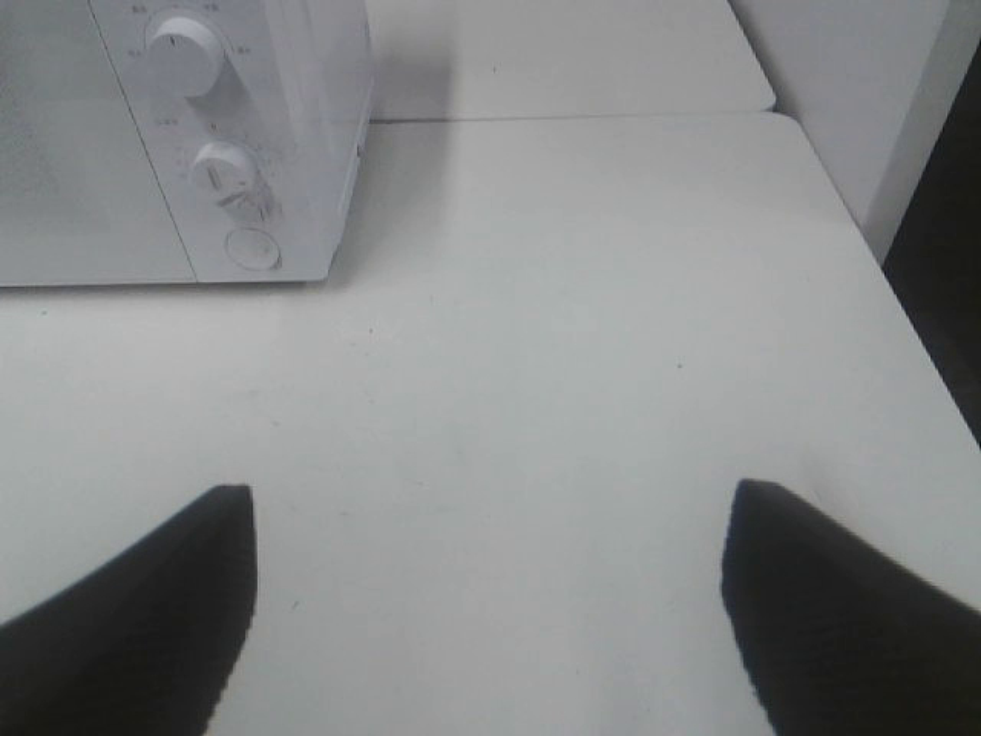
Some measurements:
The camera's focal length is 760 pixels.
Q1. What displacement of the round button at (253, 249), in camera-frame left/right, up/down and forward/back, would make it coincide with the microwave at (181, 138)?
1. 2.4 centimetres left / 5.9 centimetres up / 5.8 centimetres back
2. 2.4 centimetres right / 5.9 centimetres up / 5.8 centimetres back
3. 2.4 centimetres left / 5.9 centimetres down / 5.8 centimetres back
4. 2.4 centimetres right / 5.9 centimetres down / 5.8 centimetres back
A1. 1

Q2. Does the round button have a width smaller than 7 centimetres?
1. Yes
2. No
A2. 1

